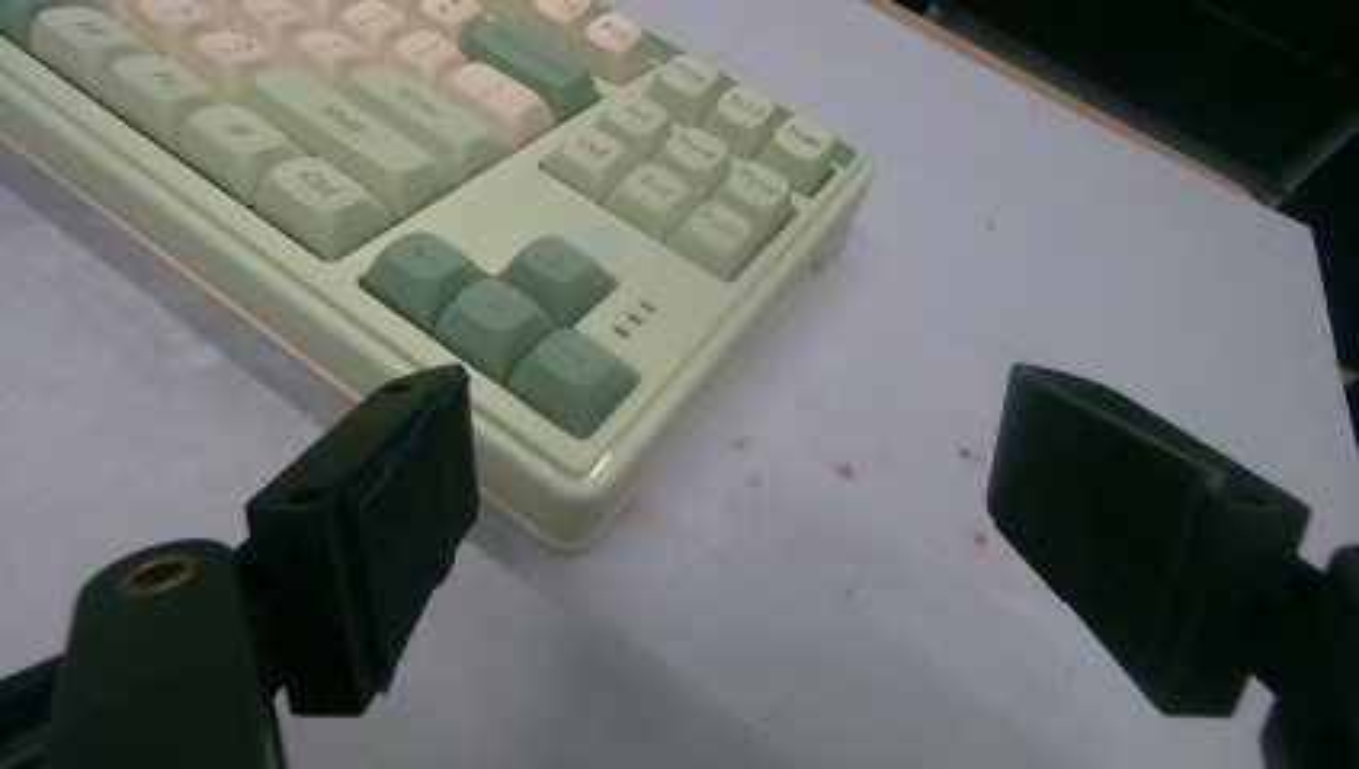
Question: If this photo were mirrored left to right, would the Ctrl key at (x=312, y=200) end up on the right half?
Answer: yes

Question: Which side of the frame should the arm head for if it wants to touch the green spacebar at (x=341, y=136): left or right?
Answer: left

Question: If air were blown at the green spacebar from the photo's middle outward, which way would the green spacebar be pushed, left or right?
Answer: left

